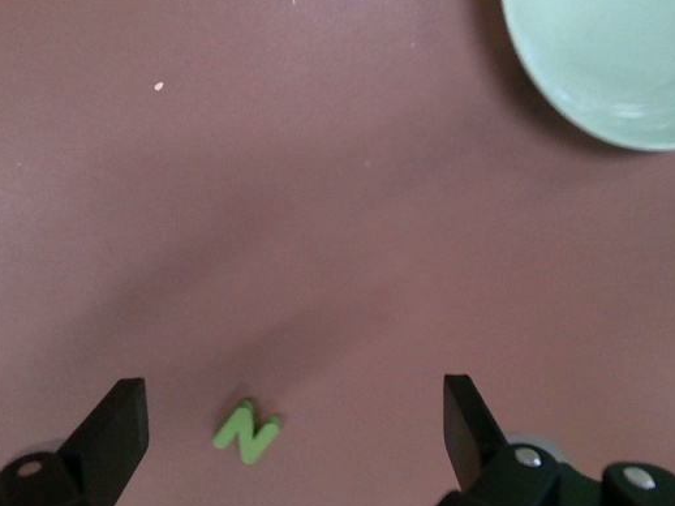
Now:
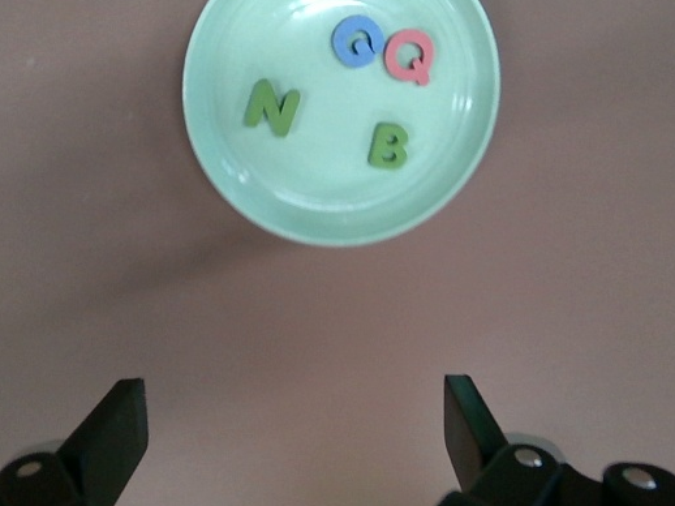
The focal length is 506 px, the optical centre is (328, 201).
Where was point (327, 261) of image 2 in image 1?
[652, 187]
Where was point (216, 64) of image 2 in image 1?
out of view
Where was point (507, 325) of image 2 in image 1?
out of view
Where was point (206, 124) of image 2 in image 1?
[516, 21]
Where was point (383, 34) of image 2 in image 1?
out of view
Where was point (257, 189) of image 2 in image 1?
[577, 100]
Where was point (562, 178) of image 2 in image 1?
out of view
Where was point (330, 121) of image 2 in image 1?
out of view
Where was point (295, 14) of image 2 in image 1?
out of view
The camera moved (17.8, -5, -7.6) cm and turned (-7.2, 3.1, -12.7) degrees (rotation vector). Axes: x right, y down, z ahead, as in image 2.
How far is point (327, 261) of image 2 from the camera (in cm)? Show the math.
Same point in image 1: (652, 187)
Lens distortion: small
Without the rotation = (652, 187) rotated by (7.2, -3.1, 12.7) degrees = (618, 192)
Shift in x = 618 - 327 = 291 px
Pixels from centre = 618 - 328 = 290 px
Depth = (focal length × move right - pixels from centre × move ahead) / shift = (506 × 17.8 - 290 × (-7.6)) / 291 = (9006.8 - (-2204)) / 291 = 11210.8 / 291 = 38.5 cm
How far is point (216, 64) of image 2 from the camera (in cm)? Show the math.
Same point in image 1: out of view, so can't triangulate
Depth by eye ≈ 31.2 cm
